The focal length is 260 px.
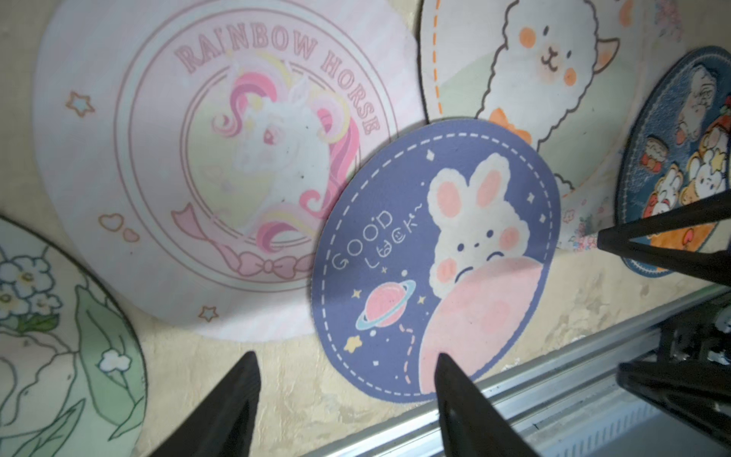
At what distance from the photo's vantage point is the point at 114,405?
12.4 centimetres

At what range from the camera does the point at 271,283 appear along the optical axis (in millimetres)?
136

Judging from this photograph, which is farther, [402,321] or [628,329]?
[628,329]

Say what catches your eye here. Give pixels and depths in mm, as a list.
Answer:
- purple bunny coaster (436, 258): 164 mm

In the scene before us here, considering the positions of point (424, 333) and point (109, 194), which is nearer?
point (109, 194)

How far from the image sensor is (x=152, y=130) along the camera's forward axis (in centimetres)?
10.9

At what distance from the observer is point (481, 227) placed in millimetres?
170

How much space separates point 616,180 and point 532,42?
129 mm

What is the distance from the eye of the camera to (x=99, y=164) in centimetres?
10.6

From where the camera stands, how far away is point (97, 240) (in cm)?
11.1

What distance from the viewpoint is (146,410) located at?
129 mm

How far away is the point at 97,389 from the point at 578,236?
31.3 centimetres

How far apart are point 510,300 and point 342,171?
0.513ft

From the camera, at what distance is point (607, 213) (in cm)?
20.5

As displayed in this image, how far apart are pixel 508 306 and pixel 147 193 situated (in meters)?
0.231

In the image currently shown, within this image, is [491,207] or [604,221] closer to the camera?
[491,207]

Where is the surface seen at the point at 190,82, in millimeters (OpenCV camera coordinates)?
(-71, -57, 110)

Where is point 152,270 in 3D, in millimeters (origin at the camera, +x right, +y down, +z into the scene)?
(-95, 21, 119)
